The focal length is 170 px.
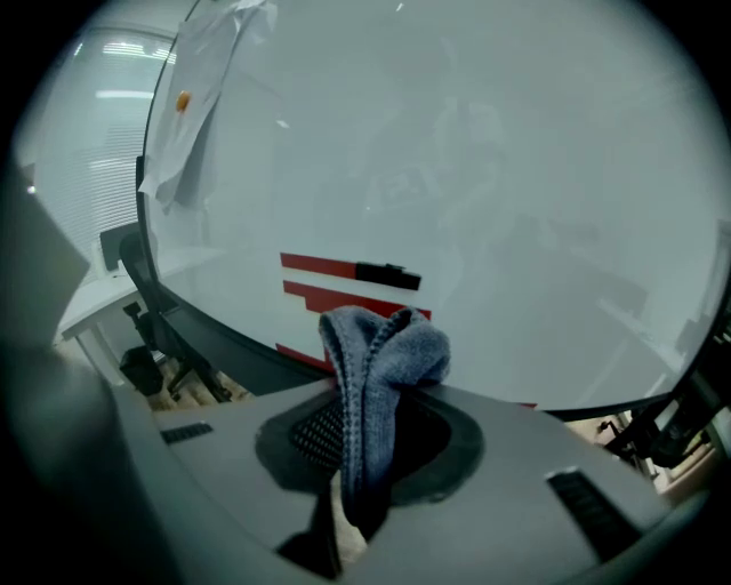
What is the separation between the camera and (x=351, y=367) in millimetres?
81

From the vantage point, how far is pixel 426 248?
85 mm

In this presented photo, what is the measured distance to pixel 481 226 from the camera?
73 mm

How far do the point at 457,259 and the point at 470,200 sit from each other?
3.0cm

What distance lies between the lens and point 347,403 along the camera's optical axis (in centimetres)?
7.5

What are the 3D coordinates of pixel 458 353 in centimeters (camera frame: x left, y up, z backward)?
(-5.7, -3.9, -10.3)

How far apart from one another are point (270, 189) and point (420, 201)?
96 millimetres

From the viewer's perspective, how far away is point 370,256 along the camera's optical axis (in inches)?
3.73

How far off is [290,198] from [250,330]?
0.147 metres

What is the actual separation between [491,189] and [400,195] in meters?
0.045

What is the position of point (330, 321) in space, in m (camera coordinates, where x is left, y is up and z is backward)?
(0.023, -0.016, -0.094)

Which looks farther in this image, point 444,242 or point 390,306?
point 390,306

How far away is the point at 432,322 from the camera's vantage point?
0.100 metres

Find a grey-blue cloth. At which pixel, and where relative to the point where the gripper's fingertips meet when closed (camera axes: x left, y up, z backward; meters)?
(379, 354), offset (-0.011, 0.023, 0.025)

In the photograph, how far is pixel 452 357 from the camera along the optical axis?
105 mm

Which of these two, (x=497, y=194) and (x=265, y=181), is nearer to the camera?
(x=497, y=194)

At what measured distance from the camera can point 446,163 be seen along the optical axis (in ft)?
0.216
